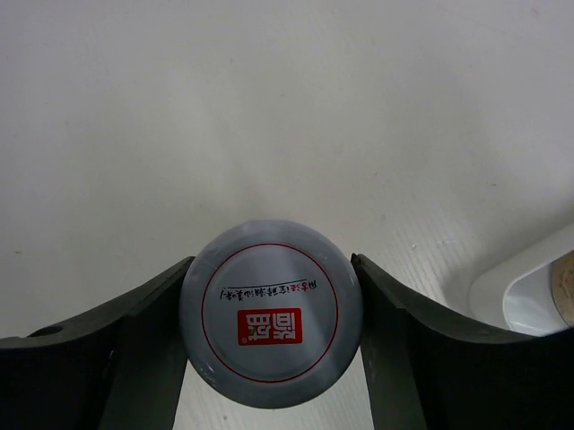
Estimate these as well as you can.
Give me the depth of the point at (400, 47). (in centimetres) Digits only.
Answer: 22.1
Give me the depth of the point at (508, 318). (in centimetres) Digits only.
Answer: 19.7
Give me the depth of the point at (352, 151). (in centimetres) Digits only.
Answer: 21.5
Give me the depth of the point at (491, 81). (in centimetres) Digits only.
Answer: 21.6
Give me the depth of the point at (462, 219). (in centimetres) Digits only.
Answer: 20.7
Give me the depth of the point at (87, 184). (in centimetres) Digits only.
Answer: 22.1
